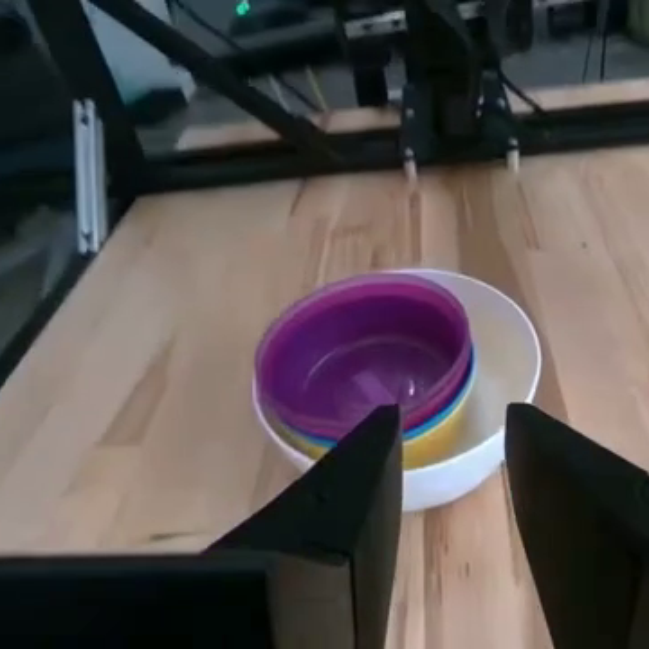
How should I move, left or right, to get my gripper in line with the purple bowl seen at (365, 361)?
In this image, the purple bowl seen at (365, 361) sits on the gripper's left.
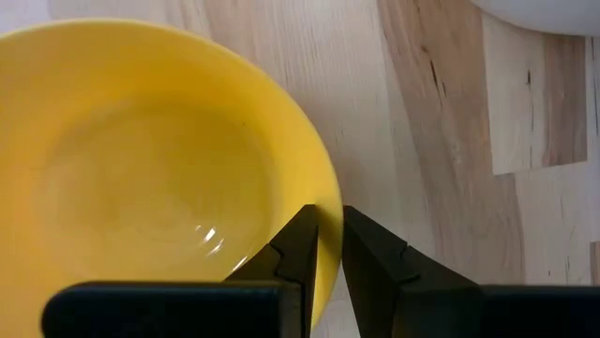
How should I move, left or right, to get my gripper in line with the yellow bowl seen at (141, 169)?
In this image, the yellow bowl seen at (141, 169) sits on the gripper's left.
